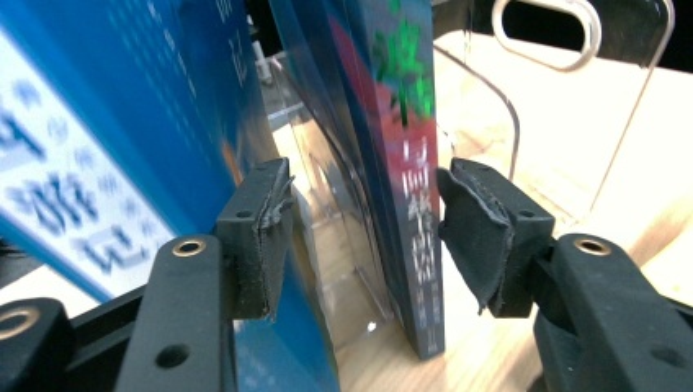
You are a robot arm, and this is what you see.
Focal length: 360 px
Which of pixel (494, 244) and pixel (312, 195) is the camera farther from? Tell me briefly.
=> I think pixel (312, 195).
Of pixel (587, 149) and pixel (448, 324), which lies nearer to the camera? Tell me briefly.
=> Closer: pixel (448, 324)
What is the depth value of pixel (669, 162)? Tell me briefly.
=> Roughly 0.273 m.
